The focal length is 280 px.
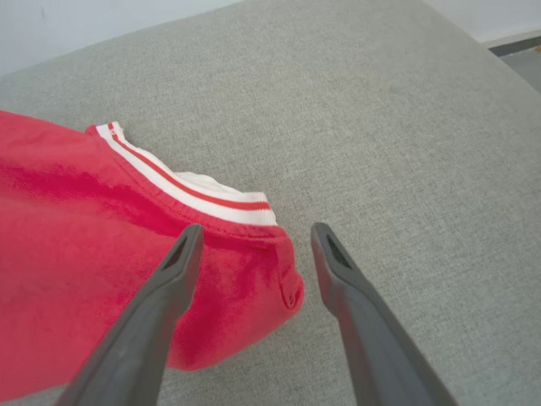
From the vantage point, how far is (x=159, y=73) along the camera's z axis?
0.261 metres

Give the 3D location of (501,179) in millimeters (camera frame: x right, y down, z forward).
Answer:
(152, -16, 181)

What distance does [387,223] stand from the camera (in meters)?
0.169

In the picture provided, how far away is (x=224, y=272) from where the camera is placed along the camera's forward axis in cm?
14.9

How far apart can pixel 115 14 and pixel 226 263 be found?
49.8cm

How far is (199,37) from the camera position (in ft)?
0.974

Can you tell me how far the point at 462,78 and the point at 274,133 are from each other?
16.7 cm

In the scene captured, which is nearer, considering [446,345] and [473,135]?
[446,345]

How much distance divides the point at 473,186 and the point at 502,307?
0.251 feet

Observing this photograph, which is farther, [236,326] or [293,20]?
[293,20]

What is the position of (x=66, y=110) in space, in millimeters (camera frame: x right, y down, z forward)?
(-183, -83, 244)

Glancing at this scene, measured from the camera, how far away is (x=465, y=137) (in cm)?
19.9

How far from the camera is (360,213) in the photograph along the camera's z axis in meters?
0.173

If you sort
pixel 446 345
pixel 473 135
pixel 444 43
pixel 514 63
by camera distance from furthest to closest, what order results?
pixel 514 63 > pixel 444 43 > pixel 473 135 > pixel 446 345

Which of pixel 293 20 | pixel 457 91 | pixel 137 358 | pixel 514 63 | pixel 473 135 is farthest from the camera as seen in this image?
pixel 514 63

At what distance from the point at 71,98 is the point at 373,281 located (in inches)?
11.75

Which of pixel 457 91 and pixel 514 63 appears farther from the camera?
pixel 514 63

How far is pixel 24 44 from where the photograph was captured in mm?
436

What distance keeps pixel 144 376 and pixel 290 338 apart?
10.0 centimetres

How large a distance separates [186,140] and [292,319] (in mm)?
149

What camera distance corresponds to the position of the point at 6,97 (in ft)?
0.906

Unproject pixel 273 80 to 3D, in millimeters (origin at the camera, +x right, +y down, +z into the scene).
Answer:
(2, -103, 241)

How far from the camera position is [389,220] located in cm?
17.0
